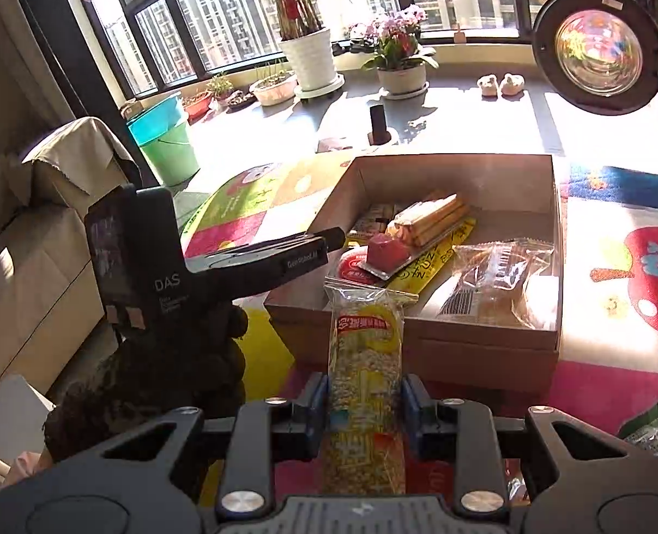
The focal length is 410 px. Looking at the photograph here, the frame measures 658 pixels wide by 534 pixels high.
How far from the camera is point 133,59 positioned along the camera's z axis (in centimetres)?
349.5

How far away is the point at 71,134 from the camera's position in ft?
3.524

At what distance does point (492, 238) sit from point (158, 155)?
2002 millimetres

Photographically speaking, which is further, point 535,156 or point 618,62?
point 618,62

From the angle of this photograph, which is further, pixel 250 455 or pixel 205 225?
pixel 205 225

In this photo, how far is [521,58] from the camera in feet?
6.103

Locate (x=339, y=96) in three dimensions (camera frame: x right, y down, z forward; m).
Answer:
(0.048, -1.031, 2.304)

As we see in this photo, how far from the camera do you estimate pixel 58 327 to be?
1.143 m

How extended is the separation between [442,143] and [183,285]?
157.1cm

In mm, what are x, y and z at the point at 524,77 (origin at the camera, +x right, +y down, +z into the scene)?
(1036, -1053, 1852)

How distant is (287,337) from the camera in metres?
0.306

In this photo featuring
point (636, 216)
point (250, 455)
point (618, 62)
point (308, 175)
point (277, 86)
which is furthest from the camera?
point (277, 86)

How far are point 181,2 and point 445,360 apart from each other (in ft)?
12.057

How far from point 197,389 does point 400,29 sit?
2.073 meters

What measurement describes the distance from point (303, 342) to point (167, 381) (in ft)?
0.371

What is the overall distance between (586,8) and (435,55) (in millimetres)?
1226

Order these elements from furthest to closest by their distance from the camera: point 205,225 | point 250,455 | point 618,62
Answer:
point 618,62
point 205,225
point 250,455

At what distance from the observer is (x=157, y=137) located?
1.885 m

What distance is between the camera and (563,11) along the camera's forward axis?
101.8 cm

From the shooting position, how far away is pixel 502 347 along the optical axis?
224mm

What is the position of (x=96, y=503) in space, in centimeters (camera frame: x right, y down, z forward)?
(-3.8, 3.7, 4.9)

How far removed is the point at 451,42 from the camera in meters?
2.049
